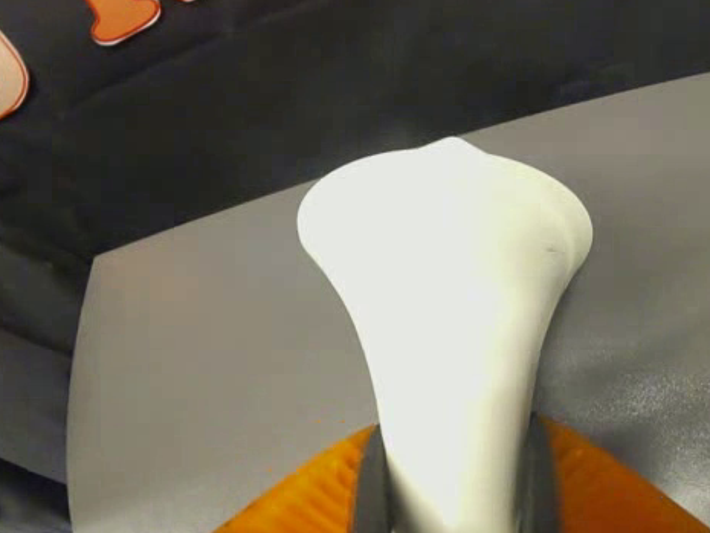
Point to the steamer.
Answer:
(443, 353)

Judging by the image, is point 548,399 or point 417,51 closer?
point 548,399

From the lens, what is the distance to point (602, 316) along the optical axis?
6.80 inches

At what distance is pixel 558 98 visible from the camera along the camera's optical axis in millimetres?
857

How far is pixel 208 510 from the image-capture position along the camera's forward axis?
19.3cm

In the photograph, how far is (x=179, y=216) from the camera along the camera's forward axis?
1003mm

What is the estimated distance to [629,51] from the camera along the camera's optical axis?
754 millimetres

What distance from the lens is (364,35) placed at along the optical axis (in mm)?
719

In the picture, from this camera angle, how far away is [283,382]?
218 mm

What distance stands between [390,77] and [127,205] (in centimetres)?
61.2

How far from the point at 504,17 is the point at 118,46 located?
0.65 metres

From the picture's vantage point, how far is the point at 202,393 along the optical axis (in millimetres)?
234

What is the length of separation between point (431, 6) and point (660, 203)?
667 mm

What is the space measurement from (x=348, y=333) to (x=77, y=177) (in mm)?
892

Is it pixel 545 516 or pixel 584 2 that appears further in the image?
pixel 584 2

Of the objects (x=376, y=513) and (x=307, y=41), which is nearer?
(x=376, y=513)

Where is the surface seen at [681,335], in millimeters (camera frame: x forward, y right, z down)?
(153, 120, 33)

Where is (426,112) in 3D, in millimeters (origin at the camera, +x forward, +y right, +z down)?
(865, 126, -327)
